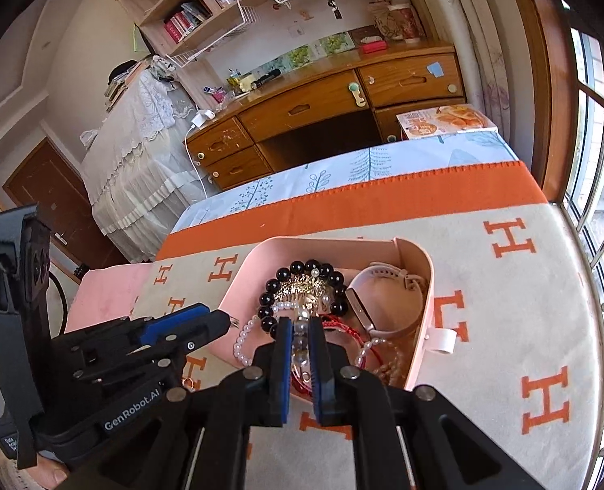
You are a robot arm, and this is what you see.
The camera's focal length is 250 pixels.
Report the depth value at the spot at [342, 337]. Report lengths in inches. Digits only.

7.4

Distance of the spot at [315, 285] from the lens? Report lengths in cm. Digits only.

23.0

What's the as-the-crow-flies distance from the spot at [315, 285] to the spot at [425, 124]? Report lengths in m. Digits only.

0.537

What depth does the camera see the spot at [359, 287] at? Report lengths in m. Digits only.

0.217

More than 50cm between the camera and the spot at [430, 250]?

nope

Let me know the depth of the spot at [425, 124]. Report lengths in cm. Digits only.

51.5

